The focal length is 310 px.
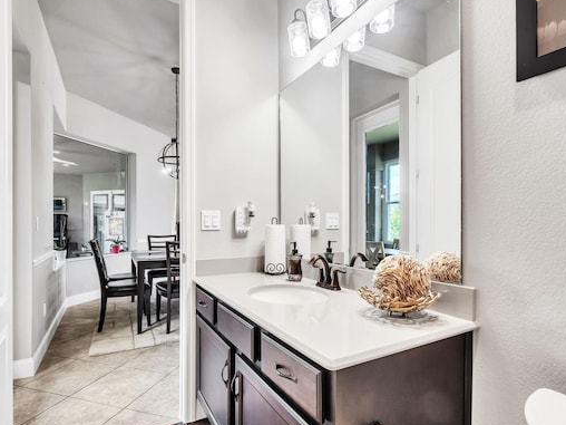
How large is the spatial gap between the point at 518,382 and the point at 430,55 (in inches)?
44.7

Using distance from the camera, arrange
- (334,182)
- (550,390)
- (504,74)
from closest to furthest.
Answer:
1. (550,390)
2. (504,74)
3. (334,182)

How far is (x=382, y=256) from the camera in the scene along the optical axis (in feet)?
4.69

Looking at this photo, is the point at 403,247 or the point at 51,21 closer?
the point at 403,247

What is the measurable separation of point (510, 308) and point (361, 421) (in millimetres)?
562

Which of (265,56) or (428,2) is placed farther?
(265,56)

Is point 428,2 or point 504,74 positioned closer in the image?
point 504,74

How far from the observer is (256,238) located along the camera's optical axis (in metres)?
2.01

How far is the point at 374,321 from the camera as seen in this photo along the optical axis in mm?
1046

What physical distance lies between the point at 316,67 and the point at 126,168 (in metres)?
4.27

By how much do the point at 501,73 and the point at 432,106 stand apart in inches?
9.7

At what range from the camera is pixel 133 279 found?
358cm

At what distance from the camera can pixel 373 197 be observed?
149cm

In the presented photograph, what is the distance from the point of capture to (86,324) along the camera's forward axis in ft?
11.0

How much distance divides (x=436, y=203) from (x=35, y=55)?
305 centimetres

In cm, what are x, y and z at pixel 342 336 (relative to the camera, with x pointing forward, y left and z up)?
(90, -17, -36)

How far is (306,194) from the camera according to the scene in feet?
6.35

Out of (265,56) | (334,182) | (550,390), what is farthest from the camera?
(265,56)

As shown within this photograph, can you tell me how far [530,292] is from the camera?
0.92 metres

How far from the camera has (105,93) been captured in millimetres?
4030

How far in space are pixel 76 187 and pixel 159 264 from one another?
221cm

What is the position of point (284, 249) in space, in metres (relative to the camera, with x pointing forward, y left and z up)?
(1.88, -0.01, -0.23)

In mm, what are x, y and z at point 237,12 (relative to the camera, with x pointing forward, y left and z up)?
(1974, 286, 1239)
